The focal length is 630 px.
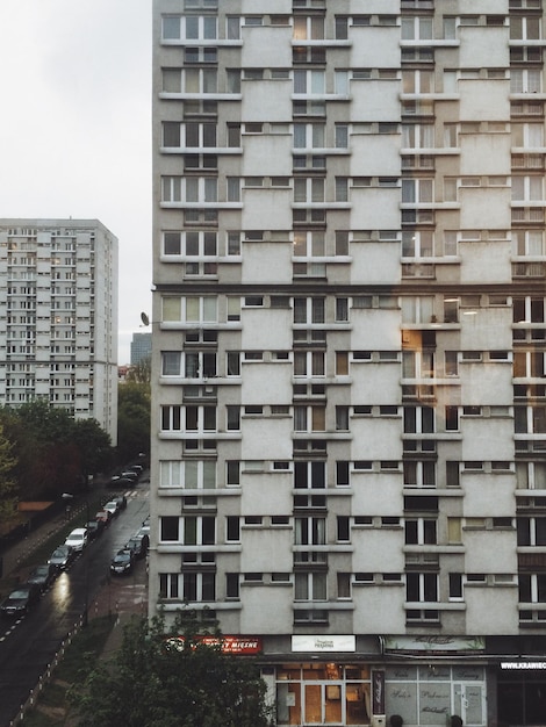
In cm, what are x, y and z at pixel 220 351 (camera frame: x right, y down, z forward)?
(-286, -66, 3403)

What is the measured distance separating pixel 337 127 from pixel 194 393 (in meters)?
16.6

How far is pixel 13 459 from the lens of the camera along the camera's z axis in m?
56.5

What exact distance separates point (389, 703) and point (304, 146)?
3009cm

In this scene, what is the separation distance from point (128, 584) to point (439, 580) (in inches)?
1147

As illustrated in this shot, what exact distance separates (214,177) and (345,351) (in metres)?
12.0

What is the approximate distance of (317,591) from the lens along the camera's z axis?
33219mm

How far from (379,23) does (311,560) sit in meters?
29.3

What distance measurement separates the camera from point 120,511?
76875mm

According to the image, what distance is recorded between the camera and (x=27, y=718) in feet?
103

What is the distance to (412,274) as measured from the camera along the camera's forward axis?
34.4m

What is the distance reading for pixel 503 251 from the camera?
33.9 meters

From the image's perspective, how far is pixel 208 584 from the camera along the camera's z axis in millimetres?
33312

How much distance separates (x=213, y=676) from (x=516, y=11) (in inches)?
1440

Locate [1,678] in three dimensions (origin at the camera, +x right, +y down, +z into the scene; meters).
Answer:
(-15.33, 17.83, 35.56)

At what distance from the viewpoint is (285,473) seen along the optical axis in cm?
3347

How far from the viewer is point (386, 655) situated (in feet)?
107

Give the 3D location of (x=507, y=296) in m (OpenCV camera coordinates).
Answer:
(12.63, -3.60, 33.94)
